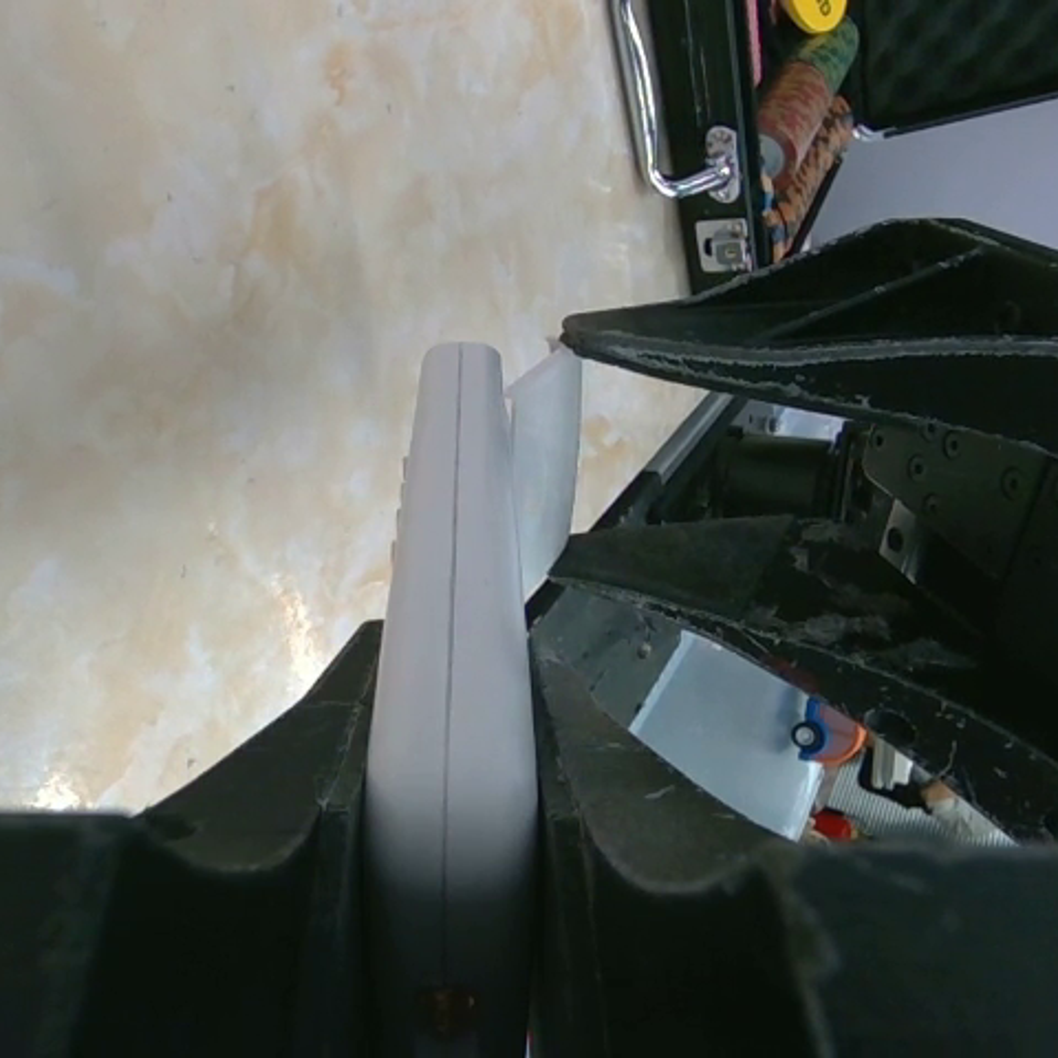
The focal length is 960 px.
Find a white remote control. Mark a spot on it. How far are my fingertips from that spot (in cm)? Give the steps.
Where the fingertips would meet: pixel (451, 653), depth ~ 14.9 cm
White remote control: pixel (450, 726), depth ~ 9.2 cm
Forward = object depth - fingertip depth = 9.2 - 14.9 = -5.7 cm
Right of the fingertips ~ 0.0 cm
Down from the fingertips ~ 0.0 cm
Distance = sqrt(forward**2 + right**2 + down**2) = sqrt((-5.7)**2 + 0.0**2 + 0.0**2) = 5.7 cm
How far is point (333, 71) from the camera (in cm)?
25.1
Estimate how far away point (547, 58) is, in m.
0.344
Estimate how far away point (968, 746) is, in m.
0.174
